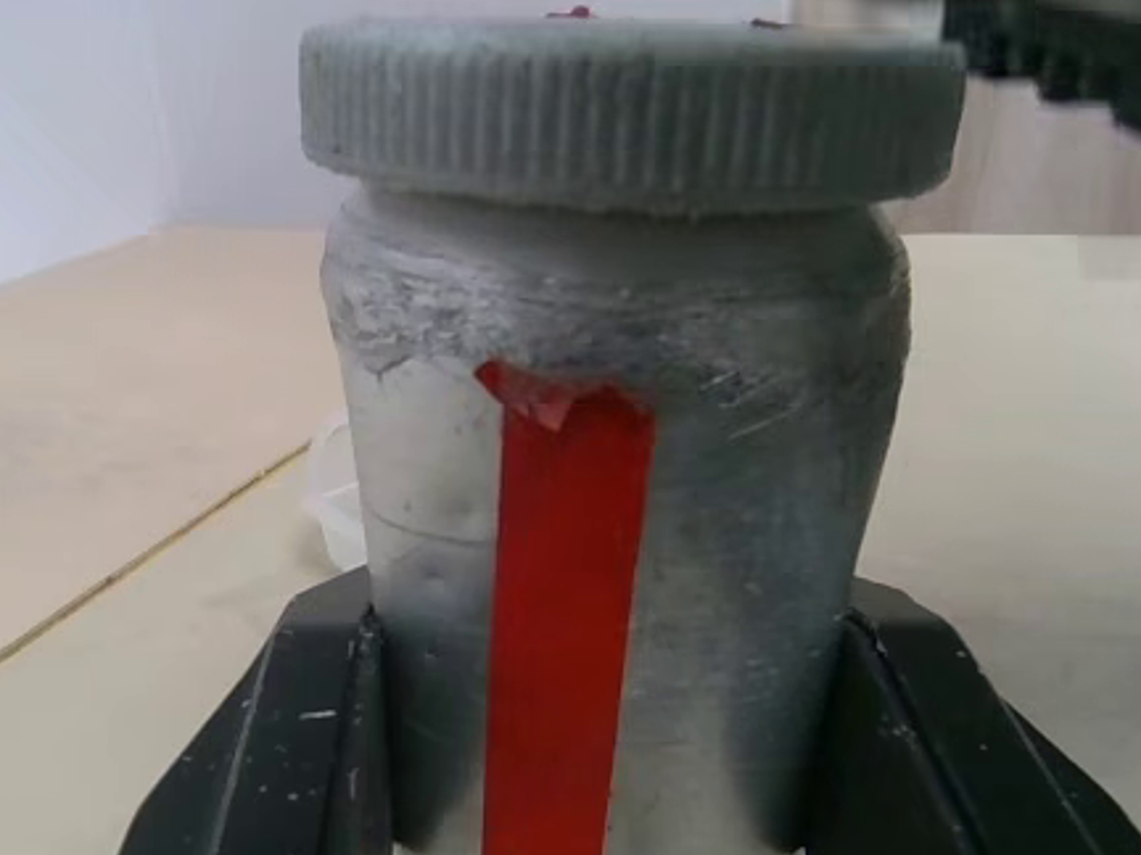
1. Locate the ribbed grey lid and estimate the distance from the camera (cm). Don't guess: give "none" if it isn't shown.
[632, 106], 5.8 cm
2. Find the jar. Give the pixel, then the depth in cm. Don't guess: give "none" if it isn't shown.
[598, 690], 7.2 cm
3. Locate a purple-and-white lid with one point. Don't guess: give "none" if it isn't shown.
none
